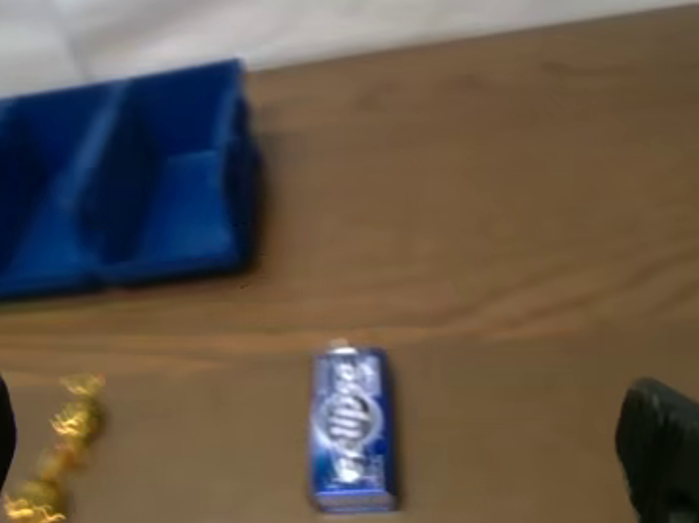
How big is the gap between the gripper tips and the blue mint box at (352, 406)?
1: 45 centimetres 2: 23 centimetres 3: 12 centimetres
2
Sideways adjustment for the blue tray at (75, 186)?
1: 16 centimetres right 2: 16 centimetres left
2
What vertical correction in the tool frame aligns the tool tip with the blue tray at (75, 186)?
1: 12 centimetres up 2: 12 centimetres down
2
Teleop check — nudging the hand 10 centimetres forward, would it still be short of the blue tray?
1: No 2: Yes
2
